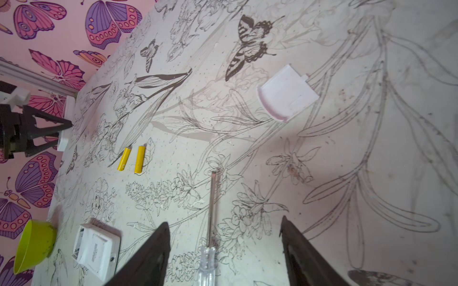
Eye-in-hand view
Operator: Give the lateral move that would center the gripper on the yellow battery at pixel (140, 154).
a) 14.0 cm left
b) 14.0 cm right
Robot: a)
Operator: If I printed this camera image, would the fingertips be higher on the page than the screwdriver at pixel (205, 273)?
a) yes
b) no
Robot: a)
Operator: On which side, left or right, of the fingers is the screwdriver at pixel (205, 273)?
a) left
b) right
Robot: a)
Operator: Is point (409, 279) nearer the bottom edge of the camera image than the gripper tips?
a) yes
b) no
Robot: a)
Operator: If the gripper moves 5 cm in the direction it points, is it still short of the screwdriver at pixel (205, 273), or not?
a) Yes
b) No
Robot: b)
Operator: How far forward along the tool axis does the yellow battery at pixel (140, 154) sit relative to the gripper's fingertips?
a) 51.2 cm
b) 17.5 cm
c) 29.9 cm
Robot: b)
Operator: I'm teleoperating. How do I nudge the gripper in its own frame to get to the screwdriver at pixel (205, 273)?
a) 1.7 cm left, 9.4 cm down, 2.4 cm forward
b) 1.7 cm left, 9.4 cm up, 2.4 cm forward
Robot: a)
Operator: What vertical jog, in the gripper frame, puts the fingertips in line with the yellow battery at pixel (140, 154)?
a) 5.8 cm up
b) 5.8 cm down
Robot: b)
